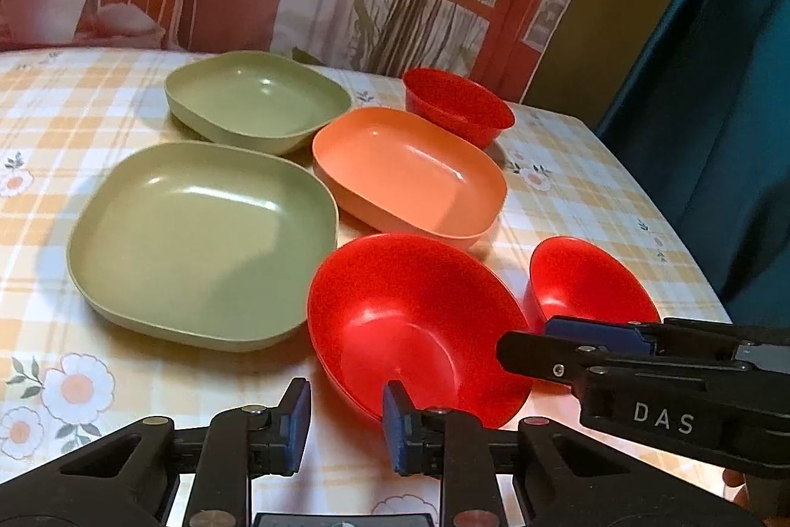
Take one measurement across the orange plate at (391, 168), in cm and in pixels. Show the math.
Physical size: about 15.1 cm
Opposite edges: (319, 132), (493, 222)
Apparent size = sqrt((493 - 319)^2 + (222 - 132)^2) = 196 px
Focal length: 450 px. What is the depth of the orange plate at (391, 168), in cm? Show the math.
Distance = focal length * physical size / apparent size = 450 * 15.1 / 196 = 34.7 cm
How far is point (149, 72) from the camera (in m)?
0.397
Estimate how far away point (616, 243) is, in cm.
40.4
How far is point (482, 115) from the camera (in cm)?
43.8
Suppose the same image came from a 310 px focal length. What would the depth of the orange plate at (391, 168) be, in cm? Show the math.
Distance = focal length * physical size / apparent size = 310 * 15.1 / 196 = 23.9 cm
